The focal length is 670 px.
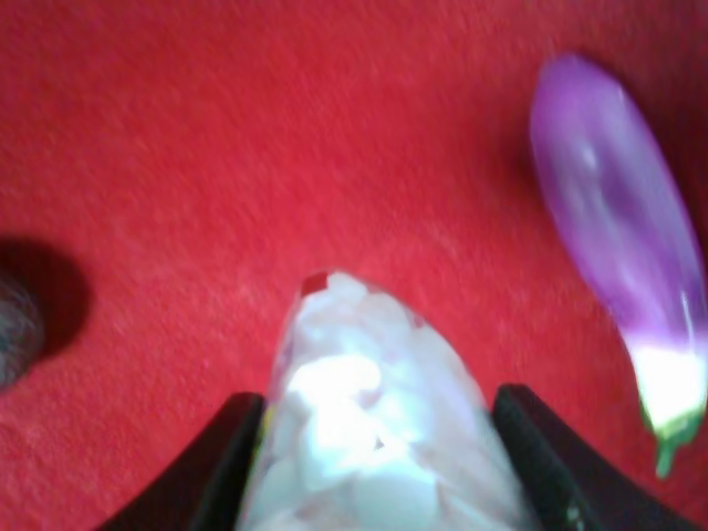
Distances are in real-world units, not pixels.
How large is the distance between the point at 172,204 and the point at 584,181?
0.564ft

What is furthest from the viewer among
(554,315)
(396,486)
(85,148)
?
(554,315)

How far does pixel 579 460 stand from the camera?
0.094m

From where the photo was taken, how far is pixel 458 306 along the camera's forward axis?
1.018 ft

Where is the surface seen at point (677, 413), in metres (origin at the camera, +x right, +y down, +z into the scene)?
(0.141, 0.064, 0.302)

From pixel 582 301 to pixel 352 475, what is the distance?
10.23 inches

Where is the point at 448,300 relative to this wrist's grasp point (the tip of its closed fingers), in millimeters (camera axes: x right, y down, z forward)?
(38, -16, 185)

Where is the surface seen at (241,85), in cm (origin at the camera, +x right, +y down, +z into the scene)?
(-4.9, -7.7, 28.1)

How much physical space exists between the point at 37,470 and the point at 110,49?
0.192 metres

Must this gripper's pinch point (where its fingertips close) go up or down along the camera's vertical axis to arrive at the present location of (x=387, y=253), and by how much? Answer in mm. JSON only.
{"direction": "up", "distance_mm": 37}

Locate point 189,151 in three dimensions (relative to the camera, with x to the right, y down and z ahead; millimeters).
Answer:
(-72, -50, 285)

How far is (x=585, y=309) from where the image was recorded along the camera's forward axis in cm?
31.5

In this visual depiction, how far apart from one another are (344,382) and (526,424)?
33 mm

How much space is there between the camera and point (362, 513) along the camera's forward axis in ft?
0.238

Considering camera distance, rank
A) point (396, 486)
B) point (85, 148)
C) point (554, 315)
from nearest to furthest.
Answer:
point (396, 486)
point (85, 148)
point (554, 315)

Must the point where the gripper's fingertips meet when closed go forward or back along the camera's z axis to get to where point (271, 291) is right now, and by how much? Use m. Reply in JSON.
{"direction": "forward", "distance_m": 0.178}

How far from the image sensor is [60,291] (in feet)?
0.967

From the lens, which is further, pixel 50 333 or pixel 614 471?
pixel 50 333

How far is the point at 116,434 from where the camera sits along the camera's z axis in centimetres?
31.2

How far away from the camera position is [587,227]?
27.4cm

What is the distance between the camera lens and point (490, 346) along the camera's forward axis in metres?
0.316

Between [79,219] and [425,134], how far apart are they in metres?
0.153

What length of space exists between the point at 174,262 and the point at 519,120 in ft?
0.536

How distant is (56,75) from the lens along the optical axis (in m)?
0.275

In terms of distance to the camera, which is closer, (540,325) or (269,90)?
(269,90)

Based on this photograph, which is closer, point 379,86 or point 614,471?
point 614,471

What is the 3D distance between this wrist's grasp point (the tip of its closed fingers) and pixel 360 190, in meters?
0.183
